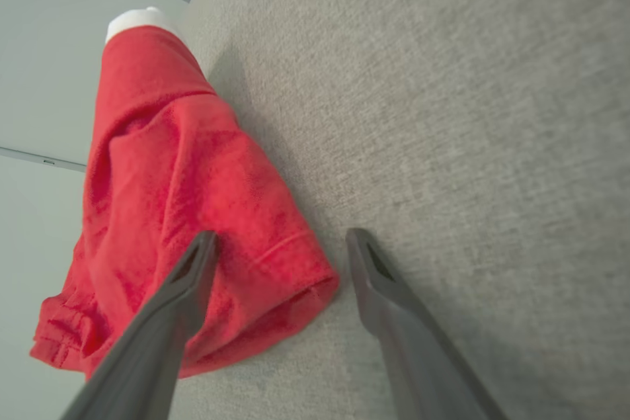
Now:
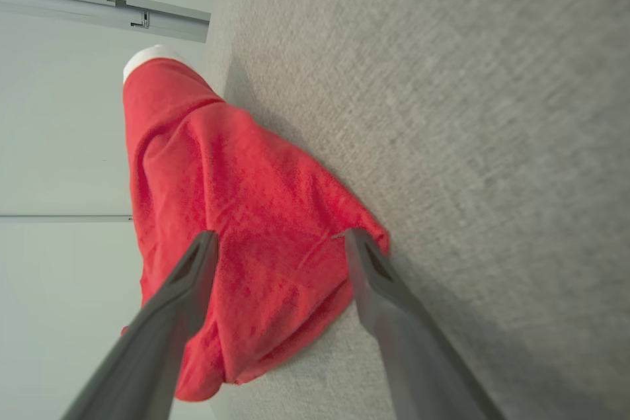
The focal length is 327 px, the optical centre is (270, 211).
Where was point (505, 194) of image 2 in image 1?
[488, 283]
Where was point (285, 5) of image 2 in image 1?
[309, 22]
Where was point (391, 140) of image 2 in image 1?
[393, 199]
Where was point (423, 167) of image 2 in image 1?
[419, 233]
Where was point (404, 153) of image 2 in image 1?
[403, 214]
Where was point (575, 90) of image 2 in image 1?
[573, 220]
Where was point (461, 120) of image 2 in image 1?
[467, 207]
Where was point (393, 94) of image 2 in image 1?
[407, 158]
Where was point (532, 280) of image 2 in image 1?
[491, 358]
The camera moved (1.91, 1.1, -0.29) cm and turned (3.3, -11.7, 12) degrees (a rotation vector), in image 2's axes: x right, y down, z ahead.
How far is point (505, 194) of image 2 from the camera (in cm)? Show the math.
Match in image 1: (488, 283)
Lens distortion: small
Corrected for the turn = (488, 283) rotated by (-3.3, 11.7, -12) degrees = (620, 254)
Disparity in x = 620 − 505 = 115 px
Pixels from centre = 620 − 270 = 350 px
Depth = (focal length × move right − pixels from centre × move ahead) / disparity = (327 × 1.91 − 350 × (-0.29)) / 115 = (624.57 − (-101.5)) / 115 = 726.07 / 115 = 6.3 cm
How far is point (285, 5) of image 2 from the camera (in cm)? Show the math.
Match in image 1: (309, 22)
Lens distortion: small
Corrected for the turn = (309, 22) rotated by (-3.3, 11.7, -12) degrees = (337, 30)
Disparity in x = 337 − 285 = 52 px
Pixels from centre = 337 − 270 = 67 px
Depth = (focal length × move right − pixels from centre × move ahead) / disparity = (327 × 1.91 − 67 × (-0.29)) / 52 = (624.57 − (-19.43)) / 52 = 644 / 52 = 12.4 cm
